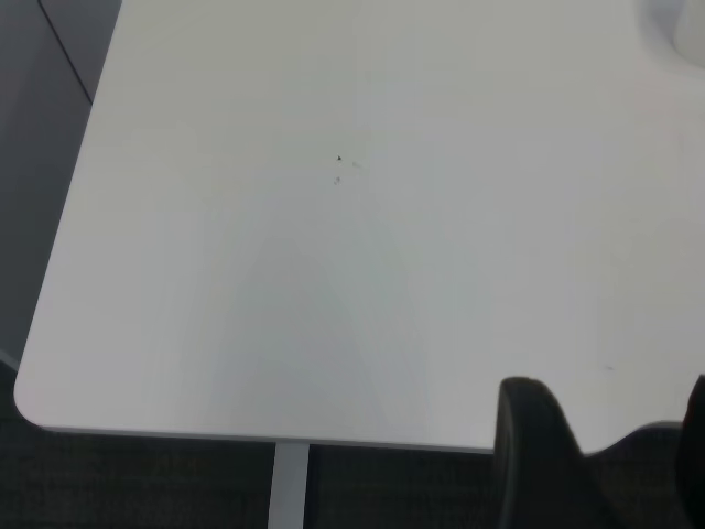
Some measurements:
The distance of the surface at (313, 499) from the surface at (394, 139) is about thirty-three inches.
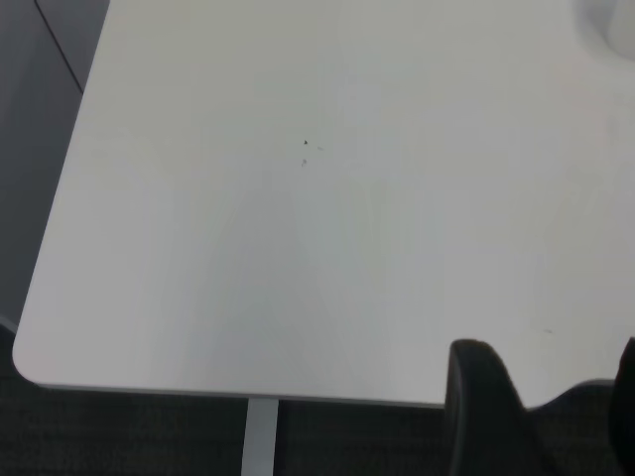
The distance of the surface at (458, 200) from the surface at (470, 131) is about three inches.
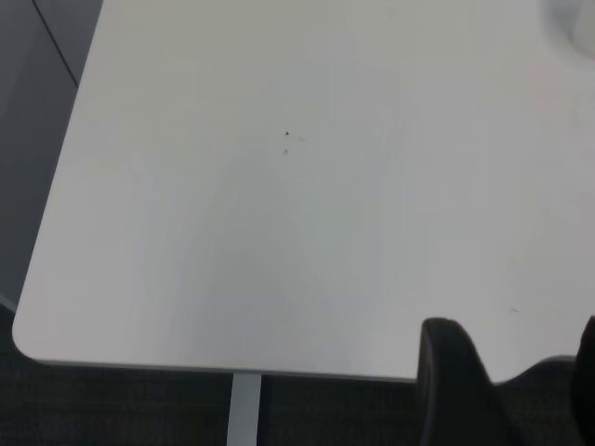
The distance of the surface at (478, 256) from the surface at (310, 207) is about six inches.
